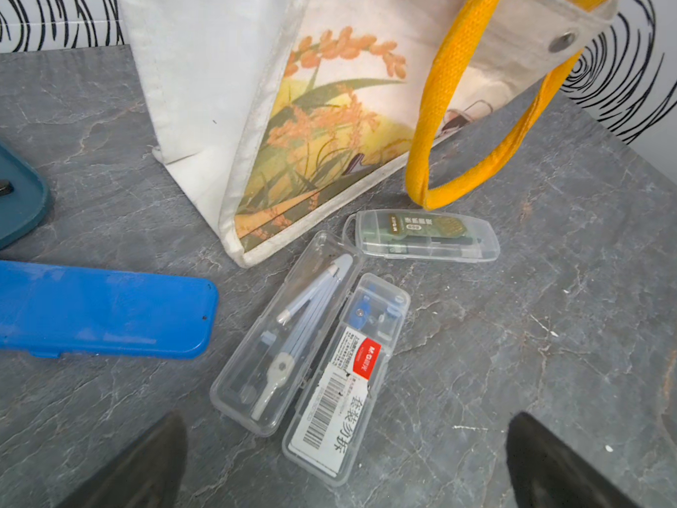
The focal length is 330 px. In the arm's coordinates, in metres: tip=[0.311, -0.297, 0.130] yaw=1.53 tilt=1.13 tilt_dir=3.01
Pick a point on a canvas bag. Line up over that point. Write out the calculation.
Canvas bag: at (290, 37)
Going straight down, the gripper lands at: (309, 462)
Offset right in the image ≈ -0.034 m
Offset up in the image ≈ 0.148 m
Image right, in the arm's axes = (cos(yaw), sin(yaw)) = (cos(1.53), sin(1.53)) = (0.041, 0.999)
Image up, in the arm's axes = (-sin(yaw), cos(yaw)) = (-0.999, 0.041)
Move = offset right × image right + offset up × image up = -0.034 × (0.041, 0.999) + 0.148 × (-0.999, 0.041) = (-0.149, -0.028) m
Goal = tip + move = (0.311, -0.297) + (-0.149, -0.028) = (0.162, -0.325) m
Length of the move = √((-0.149)² + (-0.028)²) = 0.152 m
Lined up before the move (within 0.02 m)? 0.152 ≥ 0.02, so no
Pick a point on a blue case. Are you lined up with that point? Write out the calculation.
Blue case: at (47, 310)
Going straight down, the gripper lands at: (309, 462)
Offset right in the image ≈ -0.163 m
Offset up in the image ≈ 0.069 m
Image right, in the arm's axes = (cos(yaw), sin(yaw)) = (cos(1.53), sin(1.53)) = (0.041, 0.999)
Image up, in the arm's axes = (-sin(yaw), cos(yaw)) = (-0.999, 0.041)
Move = offset right × image right + offset up × image up = -0.163 × (0.041, 0.999) + 0.069 × (-0.999, 0.041) = (-0.076, -0.160) m
Goal = tip + move = (0.311, -0.297) + (-0.076, -0.160) = (0.235, -0.457) m
Length of the move = √((-0.076)² + (-0.160)²) = 0.177 m
Lined up (within 0.02 m)? 0.177 ≥ 0.02, so no
